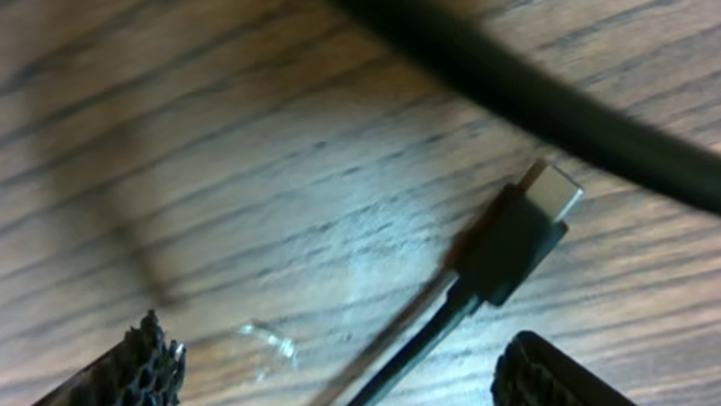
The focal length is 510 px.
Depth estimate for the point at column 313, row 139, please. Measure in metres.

Looks like 0.09 m.

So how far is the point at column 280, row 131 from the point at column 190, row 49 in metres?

Straight line: 0.02 m.

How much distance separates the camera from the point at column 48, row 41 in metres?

Depth: 0.07 m.

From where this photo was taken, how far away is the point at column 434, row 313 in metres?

Looks like 0.11 m.

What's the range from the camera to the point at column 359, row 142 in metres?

Roughly 0.09 m.

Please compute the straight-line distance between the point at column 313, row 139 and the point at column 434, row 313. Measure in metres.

Just about 0.05 m.

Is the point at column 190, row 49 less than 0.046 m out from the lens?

Nope.

